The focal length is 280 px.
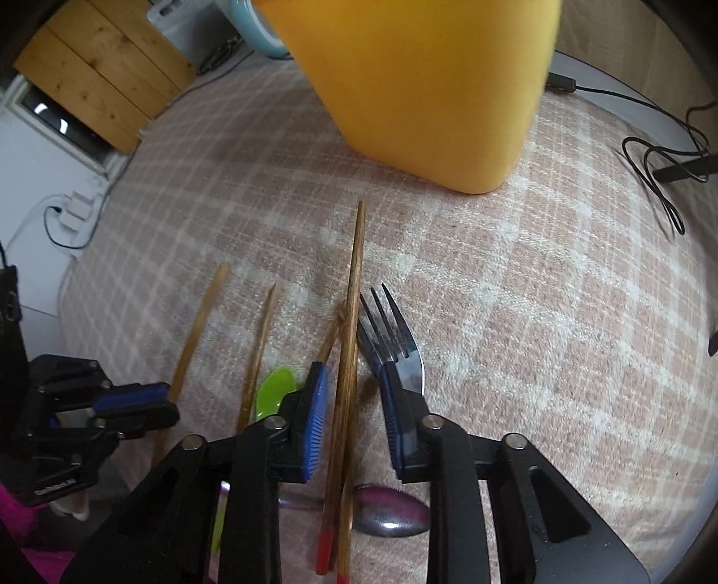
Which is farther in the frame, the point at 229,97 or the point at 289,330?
the point at 229,97

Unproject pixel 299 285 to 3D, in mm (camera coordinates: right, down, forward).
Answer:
(-33, -8, 163)

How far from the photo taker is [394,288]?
0.146 metres

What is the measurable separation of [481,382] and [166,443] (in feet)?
0.765

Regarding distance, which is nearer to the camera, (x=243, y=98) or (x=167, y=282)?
(x=167, y=282)

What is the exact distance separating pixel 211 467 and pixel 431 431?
68 millimetres

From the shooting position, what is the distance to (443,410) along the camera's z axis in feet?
0.406

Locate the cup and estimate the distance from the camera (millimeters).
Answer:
[430,90], 84 millimeters

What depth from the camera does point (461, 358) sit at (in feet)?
0.419

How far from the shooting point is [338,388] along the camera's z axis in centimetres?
13.1

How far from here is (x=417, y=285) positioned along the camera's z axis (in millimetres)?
143

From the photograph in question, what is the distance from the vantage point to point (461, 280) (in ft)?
0.450

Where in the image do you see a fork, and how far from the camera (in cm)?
[395, 341], 13.6 cm

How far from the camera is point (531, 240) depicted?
130mm

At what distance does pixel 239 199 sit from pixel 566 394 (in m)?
0.256

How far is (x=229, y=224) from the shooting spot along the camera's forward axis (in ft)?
0.639

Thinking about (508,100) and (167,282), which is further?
(167,282)

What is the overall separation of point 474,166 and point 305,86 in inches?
8.61

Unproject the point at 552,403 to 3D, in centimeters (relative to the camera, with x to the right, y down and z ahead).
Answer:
(10.1, 5.3, 10.7)
